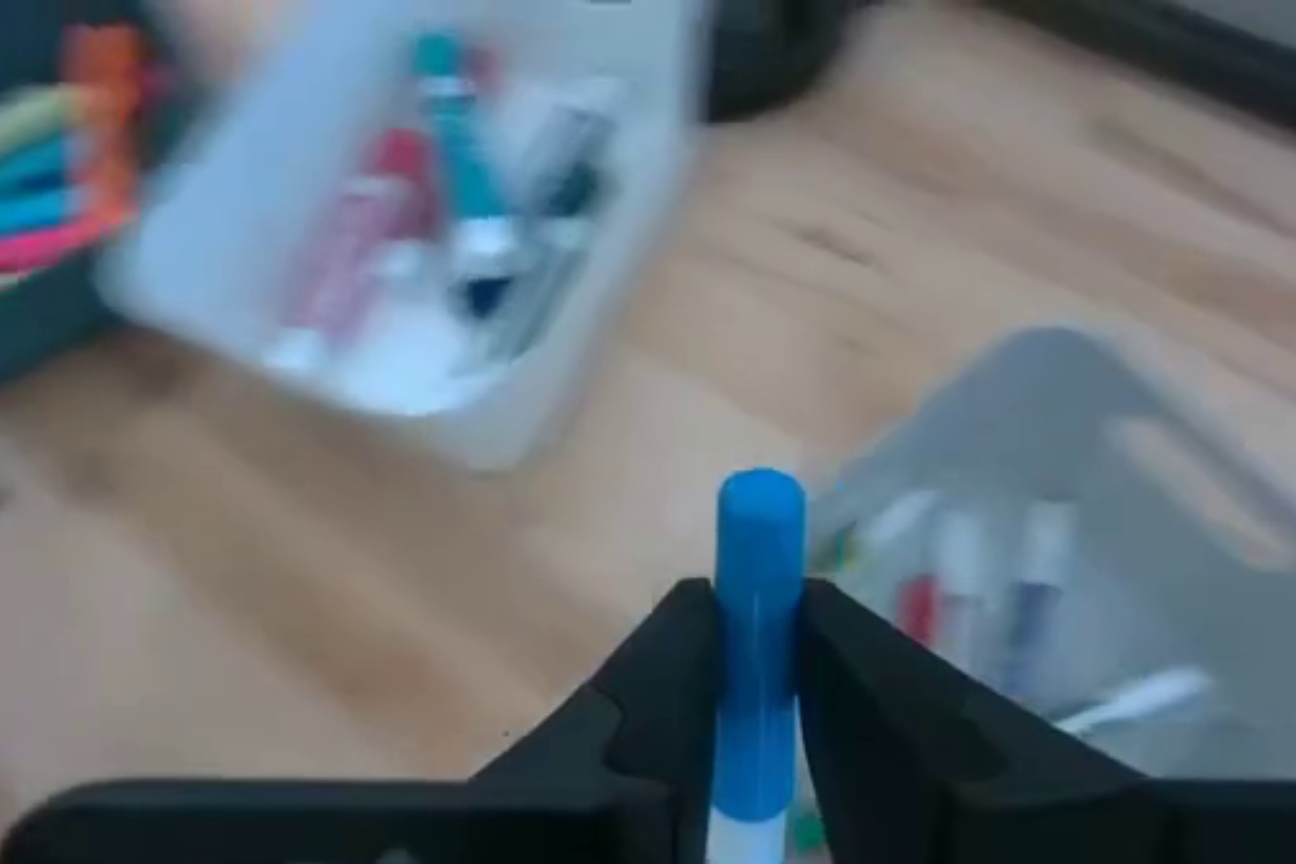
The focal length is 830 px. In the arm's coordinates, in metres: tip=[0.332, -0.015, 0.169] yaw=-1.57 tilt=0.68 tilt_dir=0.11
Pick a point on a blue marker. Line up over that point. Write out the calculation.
Blue marker: at (755, 576)
Spot straight below the gripper: (757, 604)
Error right in the image ≈ 0.000 m
Error up in the image ≈ 0.001 m
Image right, in the arm's axes = (cos(yaw), sin(yaw)) = (cos(-1.57), sin(-1.57)) = (0.001, -1.000)
Image up, in the arm's axes = (-sin(yaw), cos(yaw)) = (1.000, 0.001)
Move = error right × image right + error up × image up = 0.000 × (0.001, -1.000) + 0.001 × (1.000, 0.001) = (0.001, 0.000) m
New position = tip + move = (0.332, -0.015) + (0.001, 0.000) = (0.333, -0.015) m
Distance to move = √(0.001² + 0.000²) = 0.001 m
Already lined up (within 0.02 m)? 0.001 < 0.02, so yes
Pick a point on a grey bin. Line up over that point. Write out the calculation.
Grey bin: at (1133, 601)
Spot straight below the gripper: (757, 604)
Error right in the image ≈ 0.131 m
Error up in the image ≈ 0.028 m
Image right, in the arm's axes = (cos(yaw), sin(yaw)) = (cos(-1.57), sin(-1.57)) = (0.001, -1.000)
Image up, in the arm's axes = (-sin(yaw), cos(yaw)) = (1.000, 0.001)
Move = error right × image right + error up × image up = 0.131 × (0.001, -1.000) + 0.028 × (1.000, 0.001) = (0.028, -0.131) m
New position = tip + move = (0.332, -0.015) + (0.028, -0.131) = (0.360, -0.146) m
Distance to move = √(0.028² + (-0.131)²) = 0.134 m
Already lined up (within 0.02 m)? 0.134 ≥ 0.02, so no
